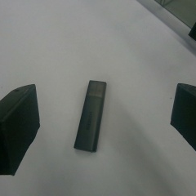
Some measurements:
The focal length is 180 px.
Tell me how far into the scene the small dark USB stick located at <91, 115> sits, measured from the camera. approximately 147 millimeters
Quick one: how much further out is the spot at <98, 74> than the spot at <135, 167>? approximately 32 millimeters
So how far is the small dark USB stick located at <91, 115> from the spot at <17, 28>? approximately 137 millimeters
Give the depth of the spot at <25, 114> relative to the camera. approximately 84 millimeters
For this photo, is the spot at <17, 28> or the spot at <40, 184> closer to the camera? the spot at <40, 184>
How far does the camera sit from the spot at <148, 95>? approximately 158 millimeters
Estimate the camera's range to the spot at <177, 138>. approximately 143 millimeters
How far off is the spot at <177, 138> from the spot at <148, 95>? approximately 42 millimeters
